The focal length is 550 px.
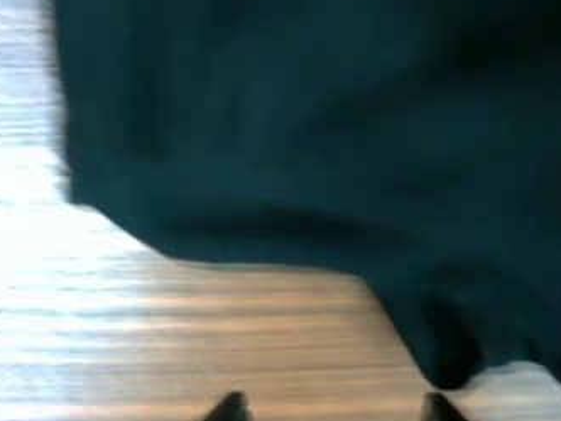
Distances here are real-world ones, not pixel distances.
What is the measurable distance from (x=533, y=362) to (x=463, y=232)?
7.2 cm

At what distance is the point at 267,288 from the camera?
0.169 m

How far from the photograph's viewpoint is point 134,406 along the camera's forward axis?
7.48 inches

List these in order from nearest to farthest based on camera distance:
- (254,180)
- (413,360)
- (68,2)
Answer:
(68,2) < (254,180) < (413,360)

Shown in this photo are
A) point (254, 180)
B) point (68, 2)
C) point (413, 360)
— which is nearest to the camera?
point (68, 2)

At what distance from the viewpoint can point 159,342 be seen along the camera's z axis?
0.580 feet

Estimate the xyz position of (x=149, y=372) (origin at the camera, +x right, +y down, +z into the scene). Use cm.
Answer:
(-4.2, 5.3, 18.3)

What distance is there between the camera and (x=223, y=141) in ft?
0.463

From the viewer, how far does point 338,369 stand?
19.0cm

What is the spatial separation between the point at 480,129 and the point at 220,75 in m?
0.070

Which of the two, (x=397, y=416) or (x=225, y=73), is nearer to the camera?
(x=225, y=73)

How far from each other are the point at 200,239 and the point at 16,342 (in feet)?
0.219

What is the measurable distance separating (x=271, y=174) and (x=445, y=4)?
60 mm

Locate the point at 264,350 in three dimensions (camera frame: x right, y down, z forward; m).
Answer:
(-0.005, 0.047, 0.183)

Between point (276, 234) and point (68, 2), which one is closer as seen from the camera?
point (68, 2)

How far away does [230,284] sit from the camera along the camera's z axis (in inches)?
6.59

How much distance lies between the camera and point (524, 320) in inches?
7.06

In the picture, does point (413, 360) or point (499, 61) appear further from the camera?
point (413, 360)

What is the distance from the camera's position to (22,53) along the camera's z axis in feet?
0.427

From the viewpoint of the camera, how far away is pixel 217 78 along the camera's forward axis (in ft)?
0.440

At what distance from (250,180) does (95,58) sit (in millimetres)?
46

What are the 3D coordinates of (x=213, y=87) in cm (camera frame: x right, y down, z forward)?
(-1.6, -3.0, 13.5)
